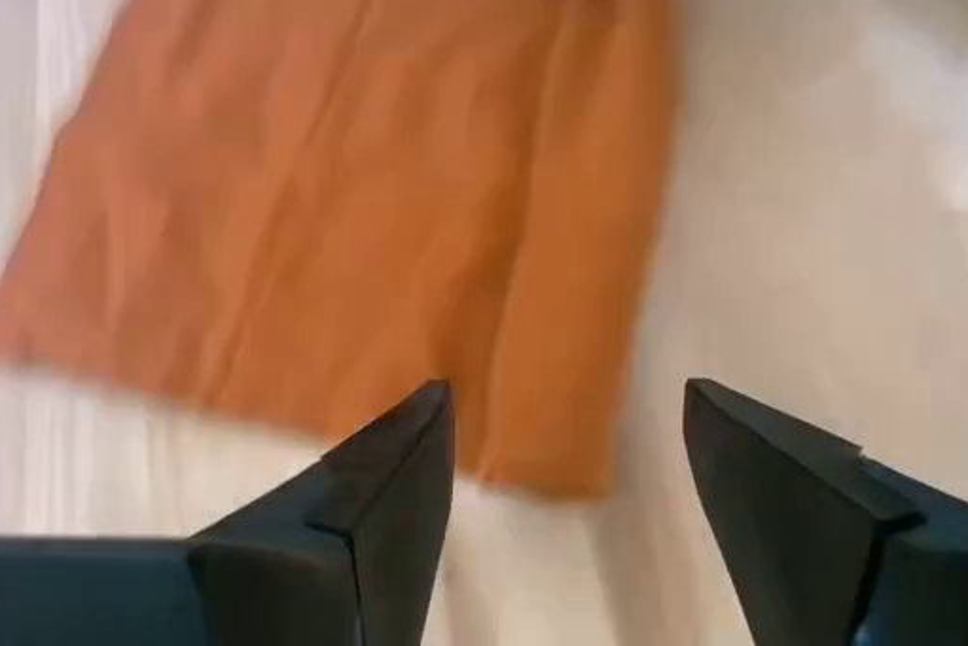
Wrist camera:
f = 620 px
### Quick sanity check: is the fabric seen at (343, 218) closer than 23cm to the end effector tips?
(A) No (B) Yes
B

